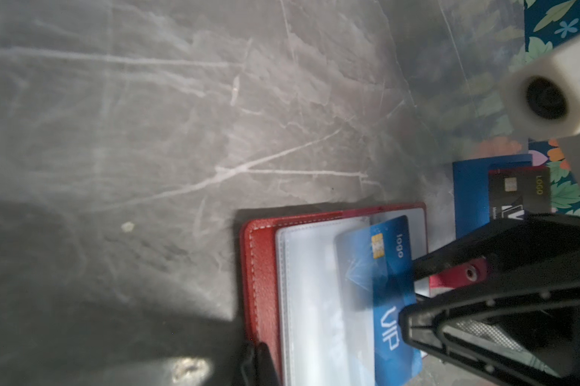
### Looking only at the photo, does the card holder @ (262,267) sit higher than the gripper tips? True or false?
true

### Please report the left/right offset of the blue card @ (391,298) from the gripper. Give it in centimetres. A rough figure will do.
7 to the right

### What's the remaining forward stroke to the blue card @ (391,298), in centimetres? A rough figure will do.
4

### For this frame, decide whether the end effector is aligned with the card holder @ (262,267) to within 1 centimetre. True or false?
false

